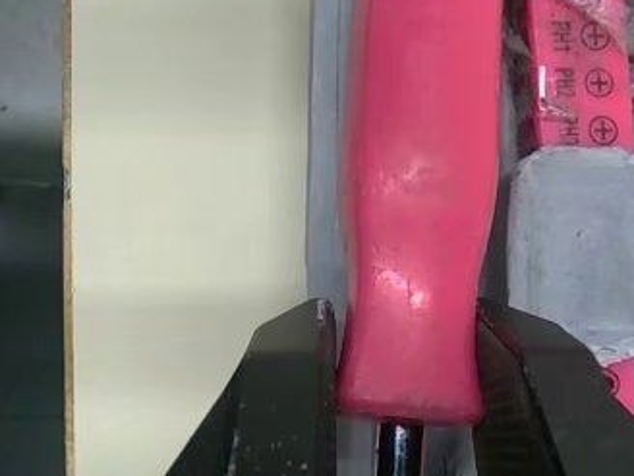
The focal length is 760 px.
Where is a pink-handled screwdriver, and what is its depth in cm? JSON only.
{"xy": [428, 10], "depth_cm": 10.0}
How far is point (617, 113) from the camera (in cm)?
11.8
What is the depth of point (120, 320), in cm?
12.9
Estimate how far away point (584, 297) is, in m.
0.113
